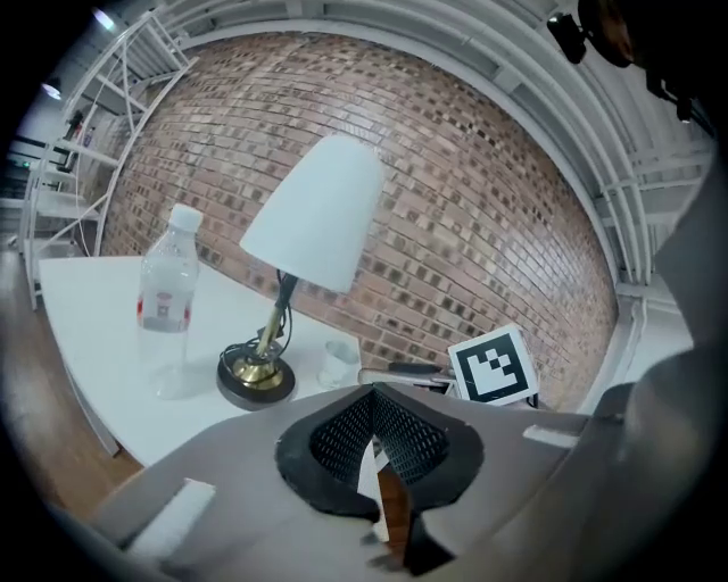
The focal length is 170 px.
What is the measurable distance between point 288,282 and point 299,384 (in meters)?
0.20

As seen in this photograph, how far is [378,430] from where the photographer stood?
0.312 feet

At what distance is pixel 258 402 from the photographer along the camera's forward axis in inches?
7.45

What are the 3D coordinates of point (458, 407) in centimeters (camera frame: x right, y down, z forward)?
(5.0, 6.3, 7.7)

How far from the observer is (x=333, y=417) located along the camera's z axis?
0.07m

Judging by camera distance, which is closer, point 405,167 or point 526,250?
point 405,167

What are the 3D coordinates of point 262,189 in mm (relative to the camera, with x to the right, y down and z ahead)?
(-412, -403, 546)

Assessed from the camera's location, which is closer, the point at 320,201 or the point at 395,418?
the point at 395,418

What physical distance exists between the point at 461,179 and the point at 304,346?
0.89 meters

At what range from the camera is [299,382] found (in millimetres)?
296

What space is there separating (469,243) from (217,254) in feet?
3.45

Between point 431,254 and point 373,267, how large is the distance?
240 mm

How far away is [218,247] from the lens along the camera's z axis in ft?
1.82

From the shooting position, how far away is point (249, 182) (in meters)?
0.54

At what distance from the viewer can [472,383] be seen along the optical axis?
0.400 feet

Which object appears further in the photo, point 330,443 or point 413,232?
point 413,232

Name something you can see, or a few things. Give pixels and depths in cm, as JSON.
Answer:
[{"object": "lamp", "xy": [319, 216], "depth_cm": 16.2}]

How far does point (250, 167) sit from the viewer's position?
1.721 ft
